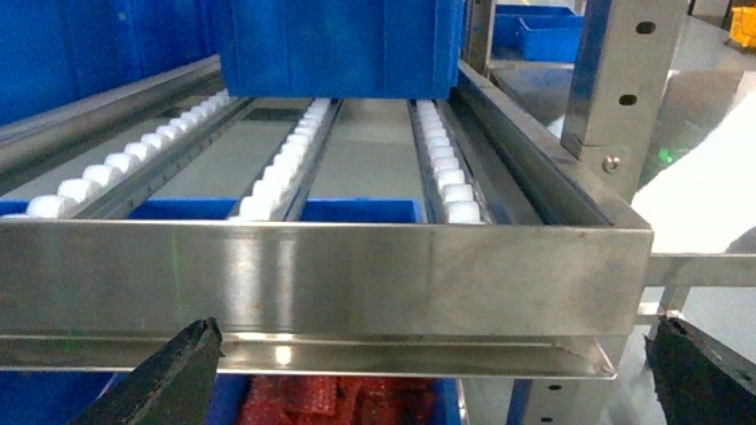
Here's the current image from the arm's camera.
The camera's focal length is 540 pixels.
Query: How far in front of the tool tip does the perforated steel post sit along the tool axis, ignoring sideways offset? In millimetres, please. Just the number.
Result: 287
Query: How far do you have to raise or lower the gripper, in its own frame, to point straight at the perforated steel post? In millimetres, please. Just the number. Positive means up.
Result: +9
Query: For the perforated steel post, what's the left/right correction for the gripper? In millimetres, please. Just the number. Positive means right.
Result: +149
